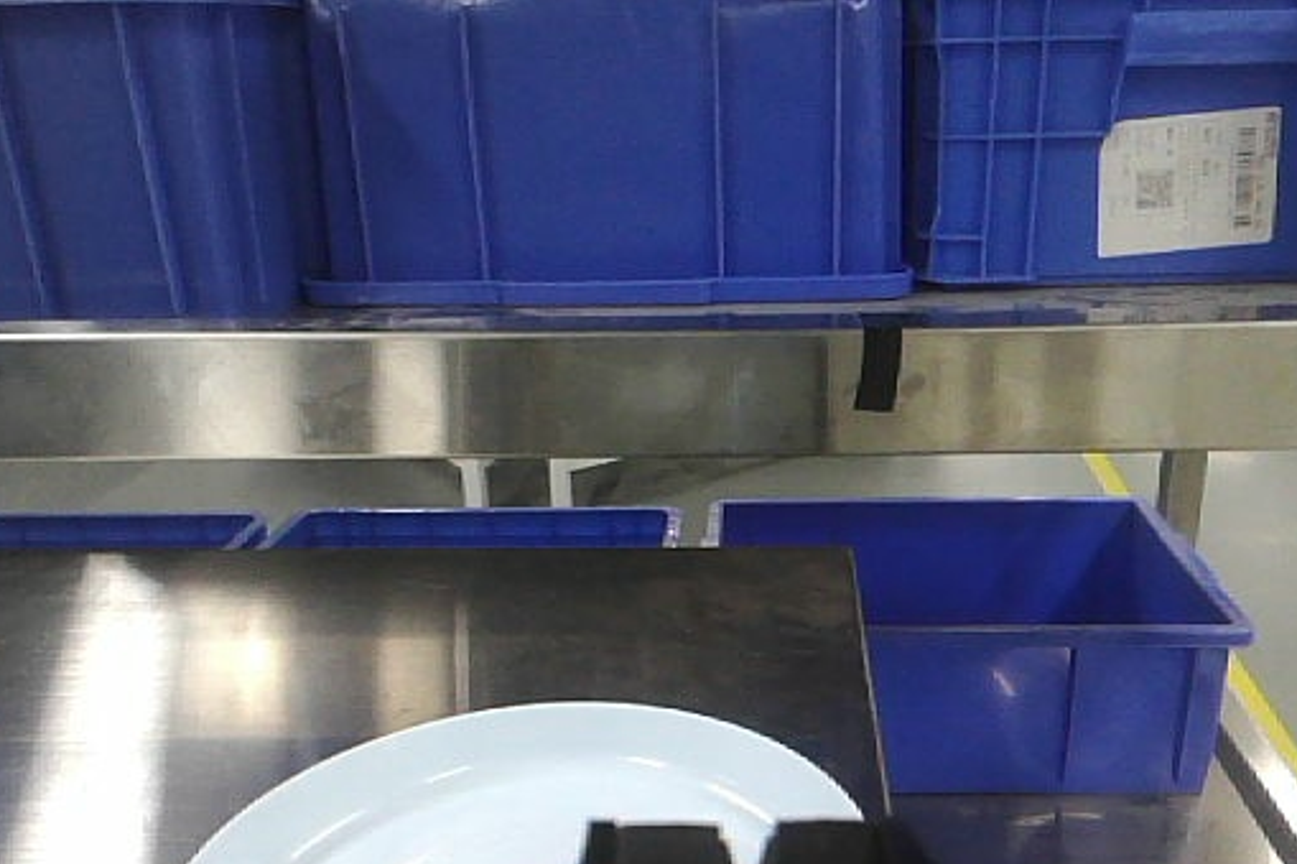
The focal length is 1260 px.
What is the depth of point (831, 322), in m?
0.586
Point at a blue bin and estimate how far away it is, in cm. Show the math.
Position in the image: (526, 149)
Edge pixels: (322, 151), (898, 151)
Size in pixels = 898 - 322 = 576 px
Actual size: about 32.8 cm
Distance = focal length * actual size / size in pixels = 1260 * 32.8 / 576 = 71.8 cm
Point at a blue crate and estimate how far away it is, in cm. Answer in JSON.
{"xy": [1053, 635], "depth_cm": 114.1}
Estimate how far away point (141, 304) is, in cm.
65.5
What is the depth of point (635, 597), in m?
0.554
